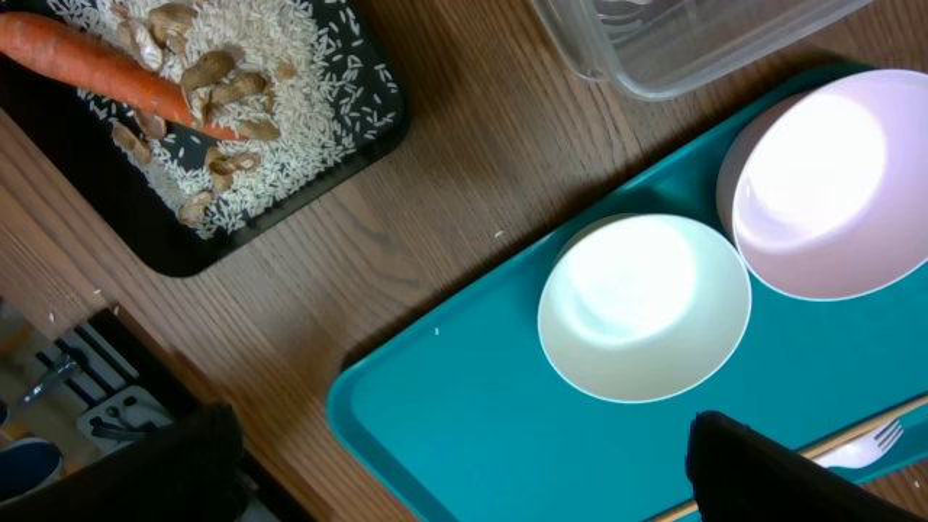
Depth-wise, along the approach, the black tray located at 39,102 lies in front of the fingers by 0.215 metres.
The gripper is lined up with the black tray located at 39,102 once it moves 0.249 metres left and 0.037 metres up.
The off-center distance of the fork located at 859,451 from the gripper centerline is 0.295 metres right.
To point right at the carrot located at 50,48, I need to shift 0.218 metres left and 0.065 metres up.
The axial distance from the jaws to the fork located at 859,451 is 0.181 metres.
